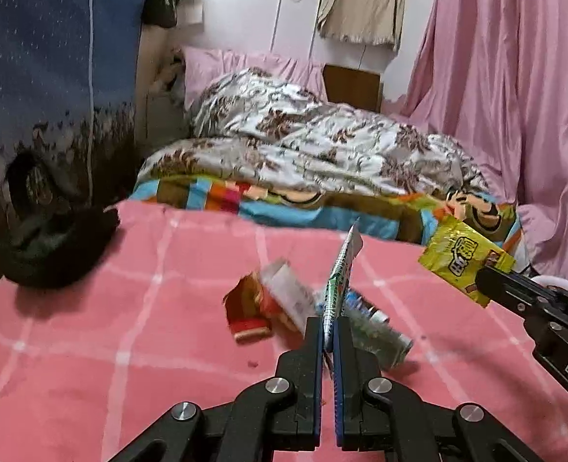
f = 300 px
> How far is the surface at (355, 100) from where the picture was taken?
241.5 centimetres
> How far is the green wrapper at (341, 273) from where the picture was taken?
13.4 centimetres
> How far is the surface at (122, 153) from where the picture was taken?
145.0 centimetres
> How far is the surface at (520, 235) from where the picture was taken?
69.5 centimetres
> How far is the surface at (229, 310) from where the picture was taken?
21.4 centimetres
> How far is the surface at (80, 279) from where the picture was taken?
22.8 centimetres
